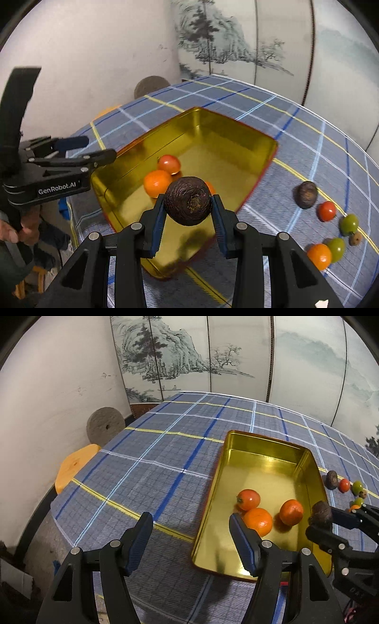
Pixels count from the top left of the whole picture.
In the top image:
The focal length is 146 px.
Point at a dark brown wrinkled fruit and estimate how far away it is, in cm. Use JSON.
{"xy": [188, 200], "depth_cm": 10.3}
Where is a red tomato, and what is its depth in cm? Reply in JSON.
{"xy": [168, 163], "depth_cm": 20.7}
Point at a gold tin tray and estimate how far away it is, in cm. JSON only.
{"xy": [236, 146], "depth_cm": 25.4}
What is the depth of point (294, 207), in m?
0.16
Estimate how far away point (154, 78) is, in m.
1.42
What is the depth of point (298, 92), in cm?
59.2
